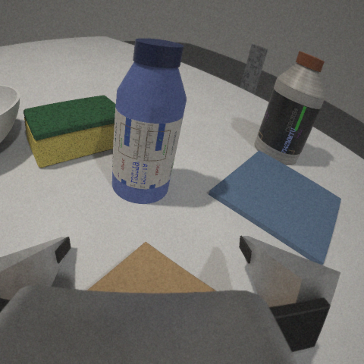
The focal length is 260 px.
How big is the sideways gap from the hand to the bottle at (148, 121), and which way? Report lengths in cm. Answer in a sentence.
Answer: The lateral move that lines the hand up with the bottle at (148, 121) is 0.3 cm to the left.
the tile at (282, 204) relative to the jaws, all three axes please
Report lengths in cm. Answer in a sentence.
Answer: The arm brings its fingertips to the tile at (282, 204) by translating the gripper 10.9 cm to the right, 0.2 cm up and 6.8 cm forward.
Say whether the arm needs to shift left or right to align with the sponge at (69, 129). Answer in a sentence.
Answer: With the gripper as reference, the sponge at (69, 129) sits to the left.
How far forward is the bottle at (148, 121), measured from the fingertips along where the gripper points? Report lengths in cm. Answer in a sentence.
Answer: The forward distance from the fingertips along the gripper's axis to the bottle at (148, 121) is 2.0 cm.
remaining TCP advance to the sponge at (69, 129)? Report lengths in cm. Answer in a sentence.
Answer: Measured along the approach axis, the fingertips are short of the sponge at (69, 129) by 7.0 cm.
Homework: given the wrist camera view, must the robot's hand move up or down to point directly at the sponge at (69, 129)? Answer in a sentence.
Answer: To be aimed dead at the sponge at (69, 129), I should move in my camera view up.
